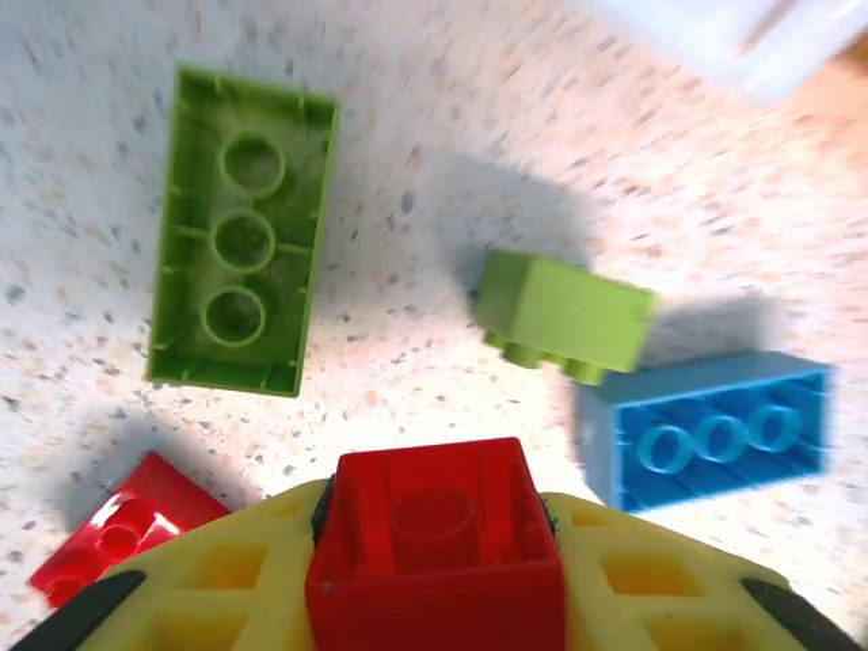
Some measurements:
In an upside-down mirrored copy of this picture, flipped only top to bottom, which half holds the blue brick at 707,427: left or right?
right
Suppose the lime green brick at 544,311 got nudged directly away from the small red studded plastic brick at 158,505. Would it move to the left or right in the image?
right
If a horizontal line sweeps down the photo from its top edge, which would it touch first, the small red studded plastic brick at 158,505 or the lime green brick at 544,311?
the lime green brick
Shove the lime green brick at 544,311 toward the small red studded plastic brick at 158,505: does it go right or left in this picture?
left
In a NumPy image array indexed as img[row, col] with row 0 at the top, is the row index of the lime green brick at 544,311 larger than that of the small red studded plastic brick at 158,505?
no
